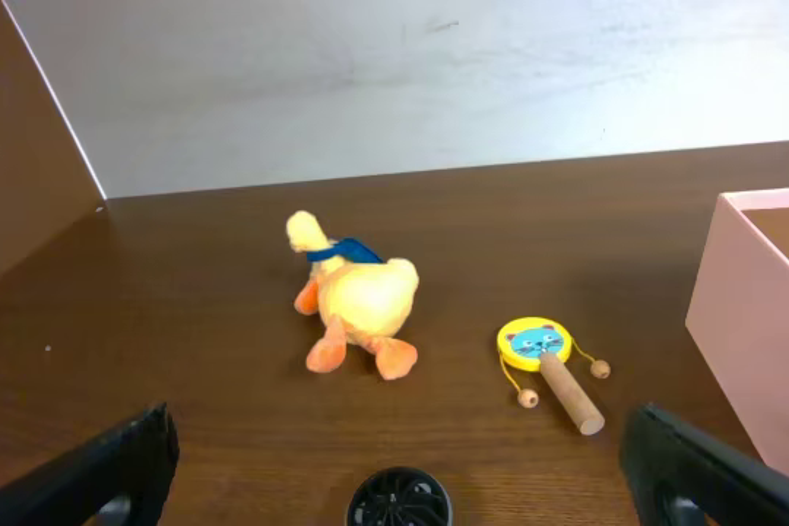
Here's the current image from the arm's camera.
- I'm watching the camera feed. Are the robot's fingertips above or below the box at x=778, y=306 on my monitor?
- Below.
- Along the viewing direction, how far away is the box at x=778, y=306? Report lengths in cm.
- 22.8 cm.
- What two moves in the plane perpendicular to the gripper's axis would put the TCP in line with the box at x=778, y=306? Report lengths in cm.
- Right 18.3 cm, down 4.6 cm.
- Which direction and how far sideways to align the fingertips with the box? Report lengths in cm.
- Right 18.3 cm.
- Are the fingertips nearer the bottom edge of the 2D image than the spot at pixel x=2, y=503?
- No.
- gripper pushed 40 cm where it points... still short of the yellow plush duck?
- No.
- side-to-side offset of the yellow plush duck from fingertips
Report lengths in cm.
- Left 3.0 cm.
